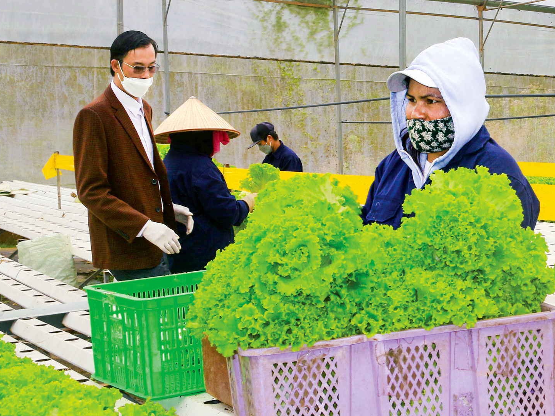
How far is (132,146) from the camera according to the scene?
247cm

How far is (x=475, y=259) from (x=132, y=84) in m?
1.71

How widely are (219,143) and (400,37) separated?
6.09 metres

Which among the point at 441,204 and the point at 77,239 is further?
the point at 77,239

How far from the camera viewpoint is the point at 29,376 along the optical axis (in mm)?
1398

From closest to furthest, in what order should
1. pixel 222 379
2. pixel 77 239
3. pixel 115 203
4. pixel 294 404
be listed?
pixel 294 404
pixel 222 379
pixel 115 203
pixel 77 239

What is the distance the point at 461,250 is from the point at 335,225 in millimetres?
220

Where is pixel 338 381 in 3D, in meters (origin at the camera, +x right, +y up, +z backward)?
(0.10, -0.28, -1.11)

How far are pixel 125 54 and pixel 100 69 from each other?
11137mm

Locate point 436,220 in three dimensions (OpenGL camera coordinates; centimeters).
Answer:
(27, -2, -118)

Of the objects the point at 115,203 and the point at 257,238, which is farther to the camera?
the point at 115,203

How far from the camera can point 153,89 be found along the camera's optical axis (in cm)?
1358

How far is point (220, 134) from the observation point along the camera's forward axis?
9.89 feet

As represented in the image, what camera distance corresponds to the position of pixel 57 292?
12.5ft

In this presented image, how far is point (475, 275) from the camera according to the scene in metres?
1.18

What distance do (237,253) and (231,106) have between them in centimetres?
1386

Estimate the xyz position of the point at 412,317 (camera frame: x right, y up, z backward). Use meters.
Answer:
(0.22, -0.18, -1.14)

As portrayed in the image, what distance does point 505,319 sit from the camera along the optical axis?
116 centimetres

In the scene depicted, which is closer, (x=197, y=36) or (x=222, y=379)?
(x=222, y=379)

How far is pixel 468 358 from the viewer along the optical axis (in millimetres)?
1160

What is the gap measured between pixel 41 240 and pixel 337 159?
11.0 metres

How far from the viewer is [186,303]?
1.67m

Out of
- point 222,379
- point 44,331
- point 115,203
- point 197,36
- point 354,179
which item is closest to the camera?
point 222,379
